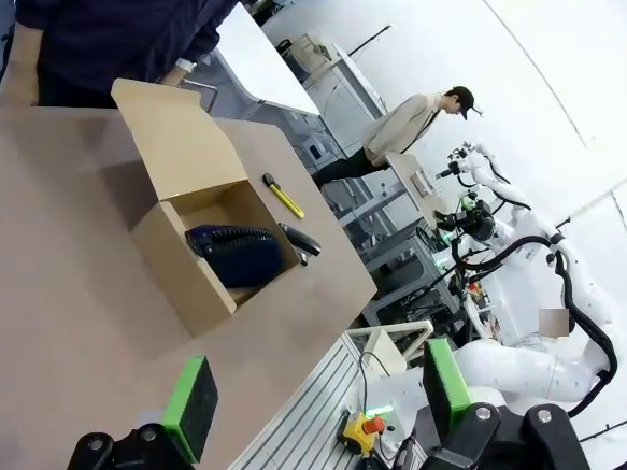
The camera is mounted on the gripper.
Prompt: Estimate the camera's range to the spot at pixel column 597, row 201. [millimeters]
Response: Approximately 3394 millimeters

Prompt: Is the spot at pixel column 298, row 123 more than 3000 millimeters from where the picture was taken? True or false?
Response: True

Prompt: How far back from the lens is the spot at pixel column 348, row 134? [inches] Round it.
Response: Approximately 171 inches

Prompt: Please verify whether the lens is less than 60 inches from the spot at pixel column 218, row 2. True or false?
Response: True

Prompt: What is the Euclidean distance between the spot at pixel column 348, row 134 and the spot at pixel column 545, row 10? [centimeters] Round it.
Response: Approximately 270 centimeters

